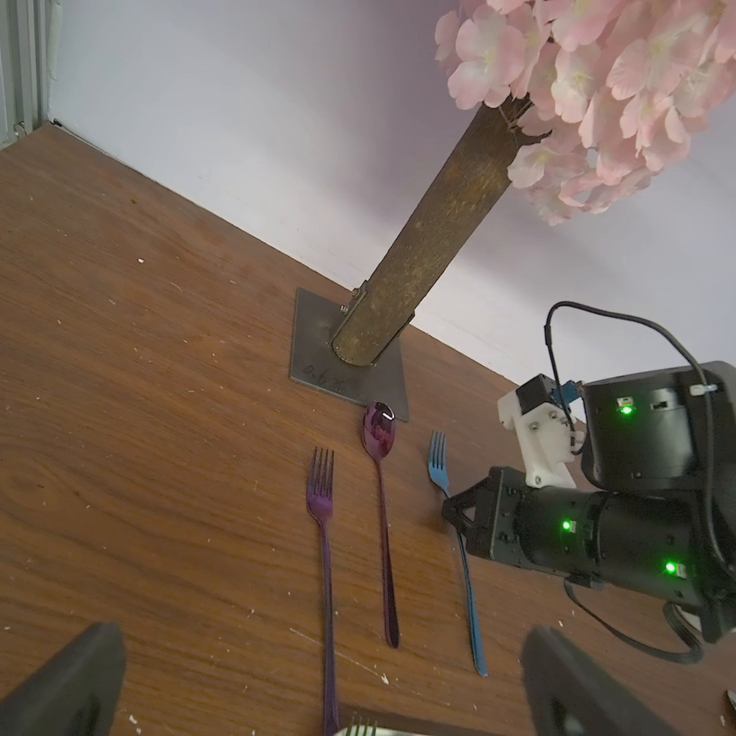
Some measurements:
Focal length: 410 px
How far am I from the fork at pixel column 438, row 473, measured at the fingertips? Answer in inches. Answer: Close to 15.5 in.
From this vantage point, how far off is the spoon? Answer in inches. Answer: It's 17.3 in away.
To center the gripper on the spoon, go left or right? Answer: I'm going with right.
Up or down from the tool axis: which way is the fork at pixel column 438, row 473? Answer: You'd move down.
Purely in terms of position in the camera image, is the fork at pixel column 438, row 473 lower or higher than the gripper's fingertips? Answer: In the camera image, the fork at pixel column 438, row 473 appears higher than the gripper's fingertips.
